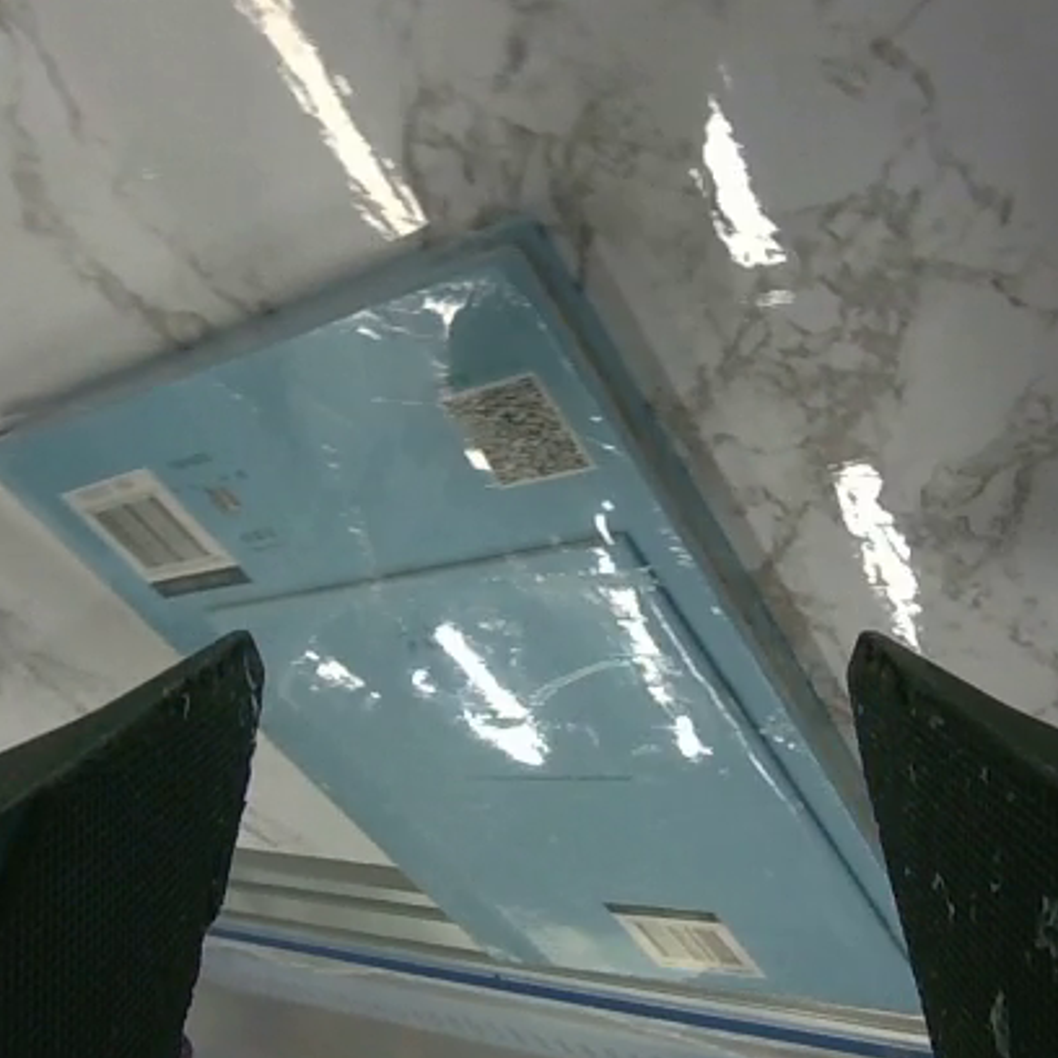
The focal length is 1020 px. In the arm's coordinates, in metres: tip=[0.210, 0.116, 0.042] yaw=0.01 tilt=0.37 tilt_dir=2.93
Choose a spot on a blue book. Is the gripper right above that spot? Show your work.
Blue book: at (491, 641)
Spot straight below the gripper: (603, 541)
Gap right in the image ≈ -0.021 m
Gap up in the image ≈ -0.035 m
Image right, in the arm's axes = (cos(yaw), sin(yaw)) = (cos(0.01), sin(0.01)) = (1.000, 0.010)
Image up, in the arm's axes = (-sin(yaw), cos(yaw)) = (-0.010, 1.000)
Move = gap right * image right + gap up * image up = -0.021 * (1.000, 0.010) + (-0.035) * (-0.010, 1.000) = (-0.021, -0.035) m
New position = tip + move = (0.210, 0.116) + (-0.021, -0.035) = (0.189, 0.081) m
Distance to move = sqrt((-0.021)^2 + (-0.035)^2) = 0.041 m
Lined up (within 0.02 m)? 0.041 >= 0.02, so no
